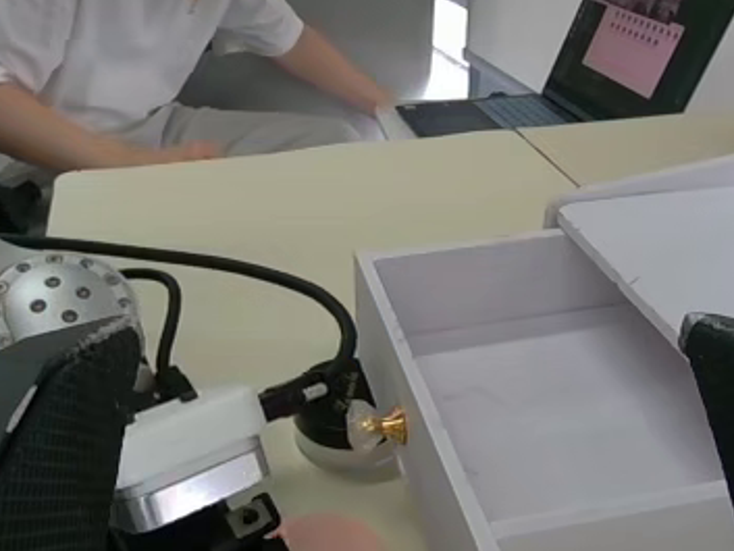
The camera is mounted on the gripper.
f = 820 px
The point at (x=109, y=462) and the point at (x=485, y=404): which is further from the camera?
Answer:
the point at (x=485, y=404)
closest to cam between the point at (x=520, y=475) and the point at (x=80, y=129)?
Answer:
the point at (x=520, y=475)
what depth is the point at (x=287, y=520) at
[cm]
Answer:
32.8cm
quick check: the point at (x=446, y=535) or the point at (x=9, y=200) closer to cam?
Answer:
the point at (x=446, y=535)
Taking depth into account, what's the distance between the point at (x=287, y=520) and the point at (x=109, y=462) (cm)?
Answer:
25.0cm
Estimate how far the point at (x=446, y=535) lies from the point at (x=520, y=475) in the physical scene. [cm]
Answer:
4.7cm
